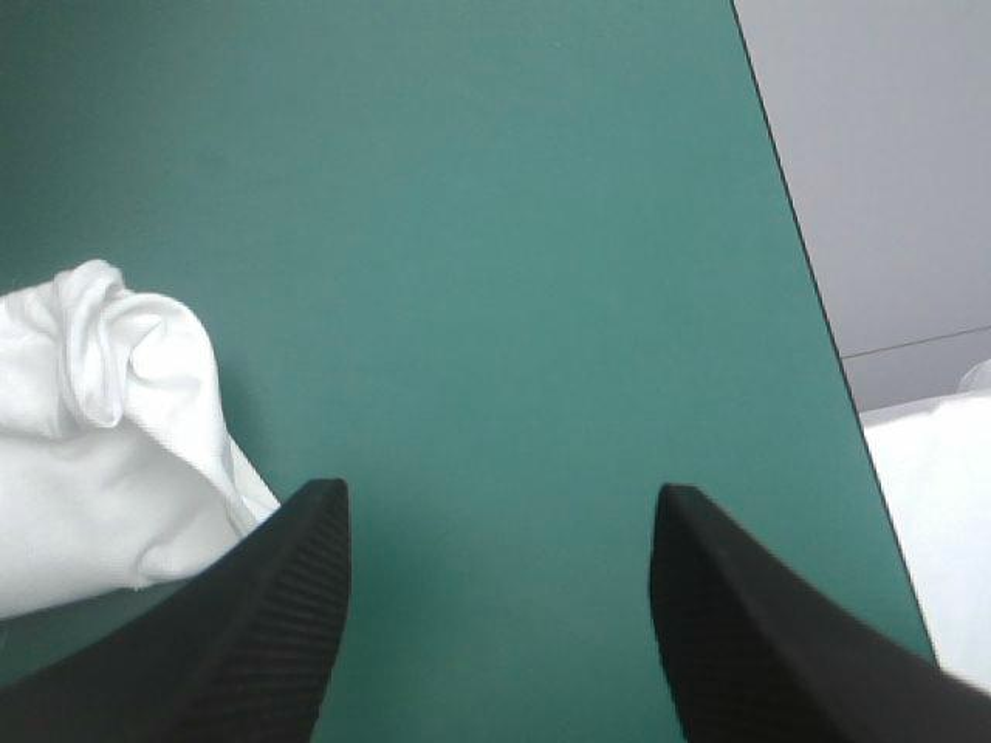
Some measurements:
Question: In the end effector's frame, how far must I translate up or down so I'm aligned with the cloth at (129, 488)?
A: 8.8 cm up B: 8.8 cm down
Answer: B

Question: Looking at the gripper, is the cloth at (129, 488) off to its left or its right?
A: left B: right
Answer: A

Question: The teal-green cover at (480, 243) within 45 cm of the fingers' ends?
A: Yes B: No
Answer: A

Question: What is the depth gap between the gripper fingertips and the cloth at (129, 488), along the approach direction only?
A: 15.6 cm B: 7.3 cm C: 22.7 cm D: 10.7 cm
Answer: A

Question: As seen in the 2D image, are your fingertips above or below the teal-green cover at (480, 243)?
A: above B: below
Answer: B

